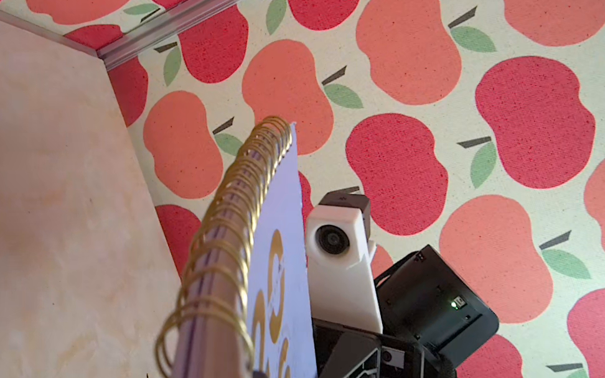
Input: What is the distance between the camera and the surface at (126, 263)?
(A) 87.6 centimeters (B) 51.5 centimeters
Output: (B) 51.5 centimeters
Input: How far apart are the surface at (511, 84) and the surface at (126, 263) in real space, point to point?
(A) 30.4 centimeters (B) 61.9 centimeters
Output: (B) 61.9 centimeters
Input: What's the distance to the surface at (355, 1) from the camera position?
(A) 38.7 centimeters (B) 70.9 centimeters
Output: (B) 70.9 centimeters
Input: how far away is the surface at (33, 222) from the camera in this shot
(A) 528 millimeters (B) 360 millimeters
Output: (B) 360 millimeters
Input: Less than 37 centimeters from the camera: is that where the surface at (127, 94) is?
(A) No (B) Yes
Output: (A) No
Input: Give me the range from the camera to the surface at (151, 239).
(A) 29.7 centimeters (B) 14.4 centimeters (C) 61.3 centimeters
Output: (C) 61.3 centimeters
